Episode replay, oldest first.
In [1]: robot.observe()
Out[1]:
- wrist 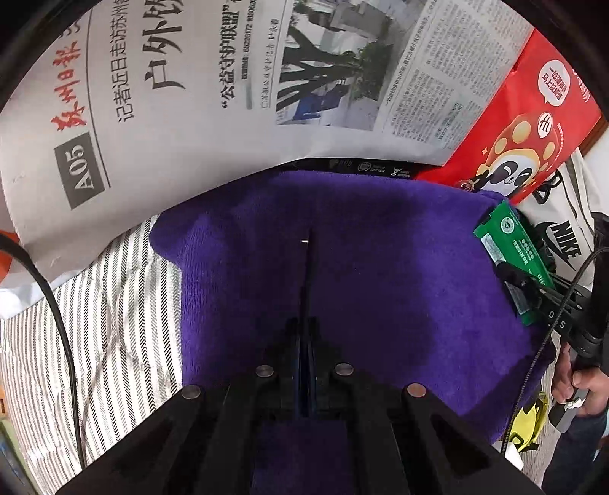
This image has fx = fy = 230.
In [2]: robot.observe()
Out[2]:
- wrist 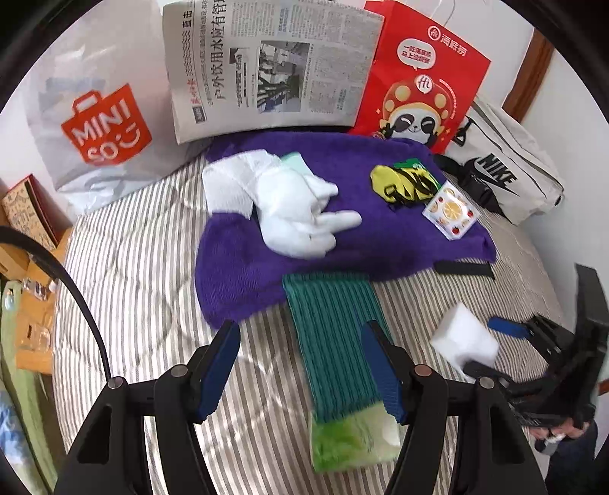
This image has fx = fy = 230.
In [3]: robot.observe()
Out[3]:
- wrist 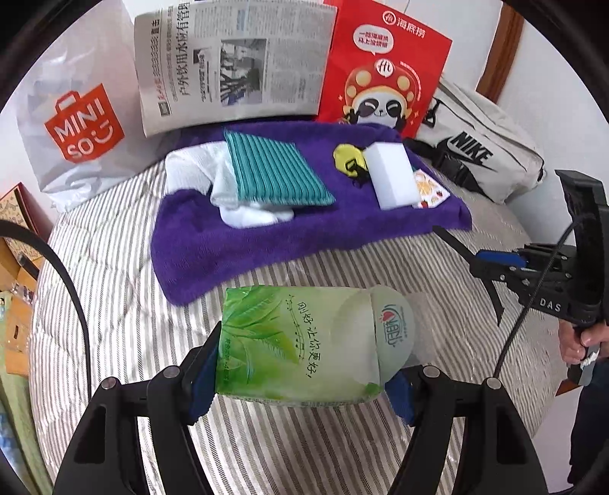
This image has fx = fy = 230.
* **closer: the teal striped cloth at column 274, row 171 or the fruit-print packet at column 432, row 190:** the teal striped cloth
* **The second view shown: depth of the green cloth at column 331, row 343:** 16.5 cm
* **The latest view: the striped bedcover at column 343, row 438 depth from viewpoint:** 13.6 cm
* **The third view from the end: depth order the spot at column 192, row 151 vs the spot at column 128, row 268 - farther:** the spot at column 128, row 268
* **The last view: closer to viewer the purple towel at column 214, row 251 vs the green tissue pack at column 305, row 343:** the green tissue pack
